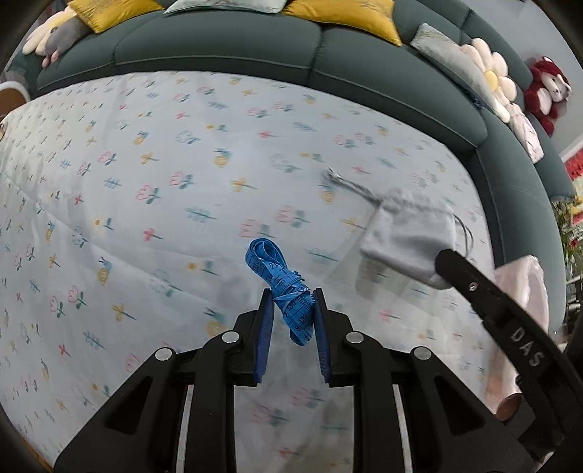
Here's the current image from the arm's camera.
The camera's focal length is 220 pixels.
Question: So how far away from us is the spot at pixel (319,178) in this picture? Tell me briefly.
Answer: That's 19.1 cm.

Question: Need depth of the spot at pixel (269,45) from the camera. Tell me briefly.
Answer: Looks like 44.9 cm.

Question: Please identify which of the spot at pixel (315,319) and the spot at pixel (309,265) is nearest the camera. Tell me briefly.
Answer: It's the spot at pixel (315,319).

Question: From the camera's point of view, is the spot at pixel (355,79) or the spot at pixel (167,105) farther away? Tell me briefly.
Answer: My answer is the spot at pixel (355,79).

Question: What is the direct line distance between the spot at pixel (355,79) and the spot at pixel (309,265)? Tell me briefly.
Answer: I get 60.4 cm.

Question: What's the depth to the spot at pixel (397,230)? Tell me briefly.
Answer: That's 16.2 cm.

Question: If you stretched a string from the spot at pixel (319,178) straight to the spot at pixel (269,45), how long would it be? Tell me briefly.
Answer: approx 54.9 cm

